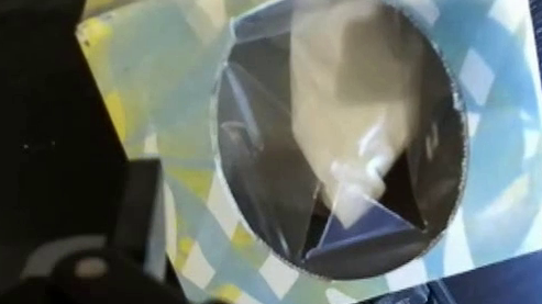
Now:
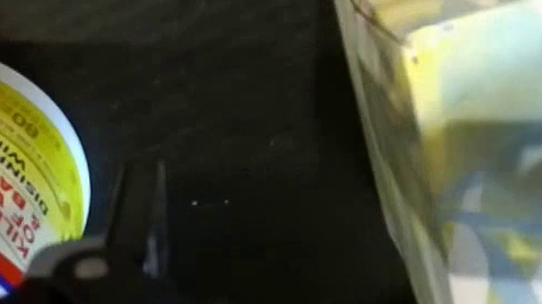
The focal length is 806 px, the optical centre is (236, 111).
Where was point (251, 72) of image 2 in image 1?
[61, 32]
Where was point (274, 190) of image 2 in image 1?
[95, 131]
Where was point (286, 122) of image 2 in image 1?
hidden
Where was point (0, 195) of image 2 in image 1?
out of view
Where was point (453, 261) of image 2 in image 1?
hidden
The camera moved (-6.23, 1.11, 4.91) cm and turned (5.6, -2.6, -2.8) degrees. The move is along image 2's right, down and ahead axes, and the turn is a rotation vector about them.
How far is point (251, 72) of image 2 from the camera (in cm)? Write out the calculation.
Same point in image 1: (61, 32)
Lens distortion: small
Corrected for the turn = (61, 32) rotated by (-5.6, 2.6, 2.8) degrees = (102, 104)
Shift in x = 102 - 251 = -149 px
Pixels from centre = 102 - 236 = -134 px
Depth = (focal length · move right - pixels from centre · move ahead) / shift = (806 · (-6.23) - (-134) · 4.91) / (-149) = (-5021.38 - (-657.94)) / (-149) = -4363.44 / (-149) = 29.3 cm
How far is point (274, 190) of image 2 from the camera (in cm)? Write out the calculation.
Same point in image 1: (95, 131)
Lens distortion: small
Corrected for the turn = (95, 131) rotated by (-5.6, 2.6, 2.8) degrees = (129, 204)
Shift in x = 129 - 274 = -145 px
Pixels from centre = 129 - 236 = -107 px
Depth = (focal length · move right - pixels from centre · move ahead) / shift = (806 · (-6.23) - (-107) · 4.91) / (-145) = (-5021.38 - (-525.37)) / (-145) = -4496.01 / (-145) = 31.0 cm
